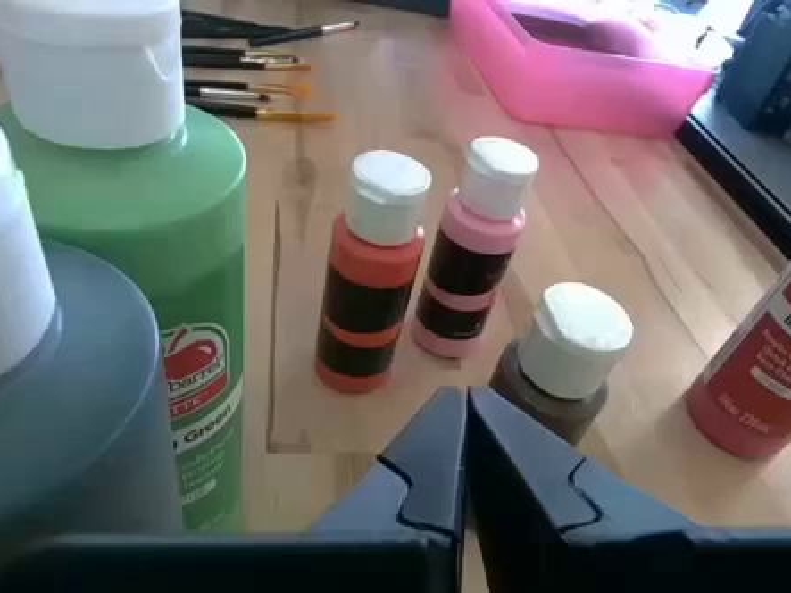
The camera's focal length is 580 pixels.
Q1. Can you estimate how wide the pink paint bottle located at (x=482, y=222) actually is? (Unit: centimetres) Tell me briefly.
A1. Just about 3.0 centimeters.

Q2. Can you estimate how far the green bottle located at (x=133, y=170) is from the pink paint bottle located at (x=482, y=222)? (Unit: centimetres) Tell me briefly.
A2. Looks like 14.9 centimeters.

